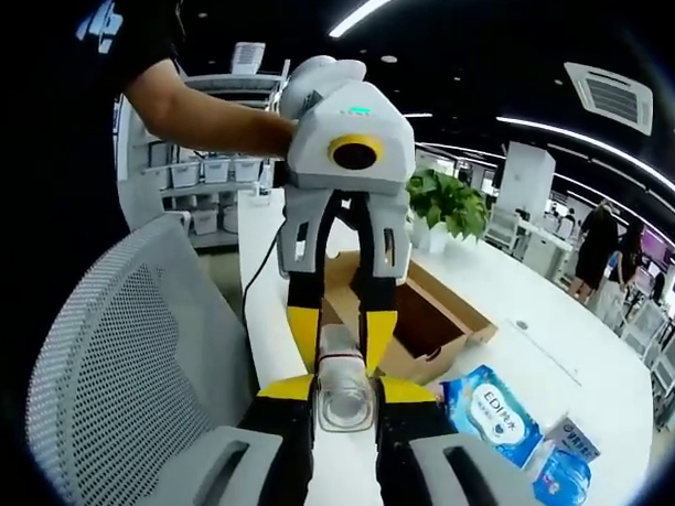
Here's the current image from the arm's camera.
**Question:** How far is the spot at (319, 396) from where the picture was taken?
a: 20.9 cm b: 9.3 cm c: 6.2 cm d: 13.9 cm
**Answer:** b: 9.3 cm

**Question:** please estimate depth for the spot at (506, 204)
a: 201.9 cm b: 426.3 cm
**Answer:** b: 426.3 cm

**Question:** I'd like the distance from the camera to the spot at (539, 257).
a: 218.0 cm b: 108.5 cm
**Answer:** a: 218.0 cm

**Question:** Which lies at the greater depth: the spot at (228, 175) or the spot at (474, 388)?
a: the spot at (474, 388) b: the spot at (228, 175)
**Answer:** b: the spot at (228, 175)

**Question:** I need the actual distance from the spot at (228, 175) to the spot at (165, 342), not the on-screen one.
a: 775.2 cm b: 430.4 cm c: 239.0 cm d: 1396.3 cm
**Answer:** c: 239.0 cm

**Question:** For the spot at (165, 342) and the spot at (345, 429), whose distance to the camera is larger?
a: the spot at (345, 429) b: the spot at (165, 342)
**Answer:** b: the spot at (165, 342)

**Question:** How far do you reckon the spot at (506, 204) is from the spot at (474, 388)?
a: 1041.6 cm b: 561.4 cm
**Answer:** b: 561.4 cm

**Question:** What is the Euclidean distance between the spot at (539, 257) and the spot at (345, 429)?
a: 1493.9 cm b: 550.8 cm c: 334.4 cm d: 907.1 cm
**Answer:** c: 334.4 cm

